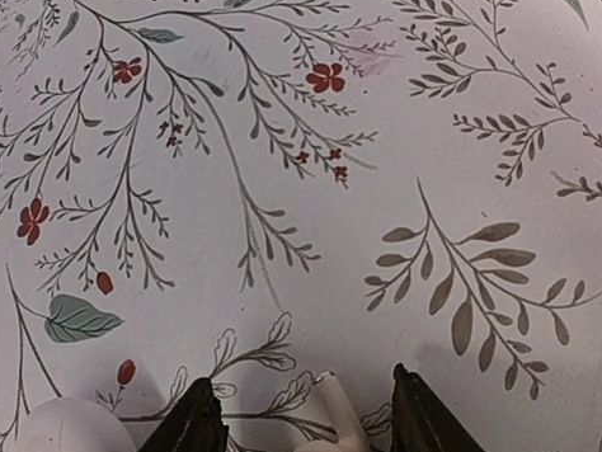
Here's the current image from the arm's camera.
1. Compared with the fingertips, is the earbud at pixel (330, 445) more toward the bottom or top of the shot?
The earbud at pixel (330, 445) is closer to the bottom edge than the fingertips.
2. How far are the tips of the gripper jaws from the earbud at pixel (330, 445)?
1.6 centimeters, roughly.
